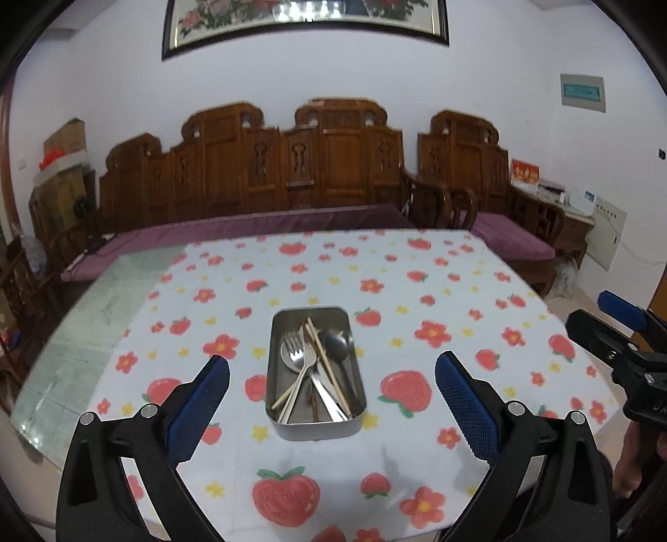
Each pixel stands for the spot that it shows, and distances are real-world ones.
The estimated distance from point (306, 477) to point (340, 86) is 162.8 centimetres.
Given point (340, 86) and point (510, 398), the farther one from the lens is point (340, 86).
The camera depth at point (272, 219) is 126.4 centimetres.
